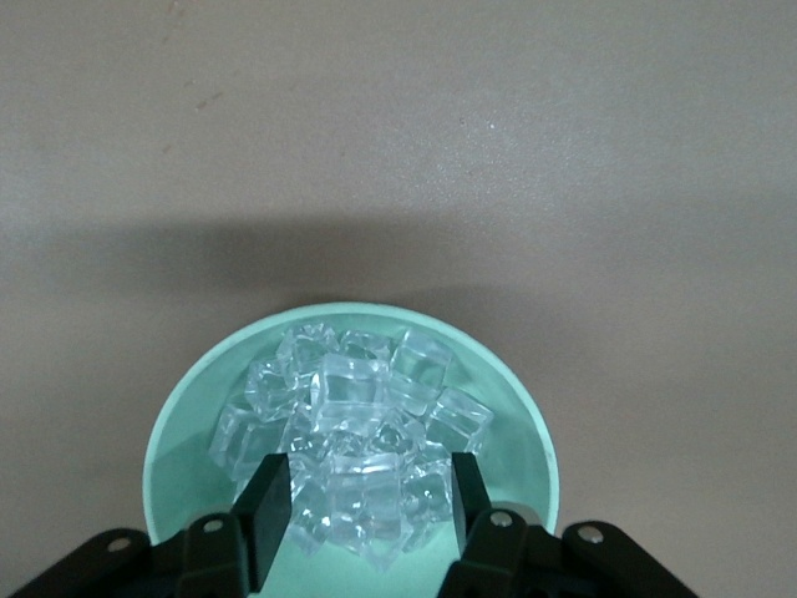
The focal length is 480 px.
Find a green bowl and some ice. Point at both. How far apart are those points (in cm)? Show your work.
Green bowl: pixel (187, 486), depth ≈ 17.2 cm
Ice: pixel (457, 422), depth ≈ 18.1 cm
Offset across the image ≈ 10.0 cm
Depth offset = 18.1 − 17.2 = 0.9 cm
Straight-line distance = √(offset across the image² + depth offset²) = √(10.0² + 0.9²) = 10.0 cm
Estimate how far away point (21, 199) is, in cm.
18.8
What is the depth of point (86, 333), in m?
0.199
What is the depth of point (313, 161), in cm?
18.7
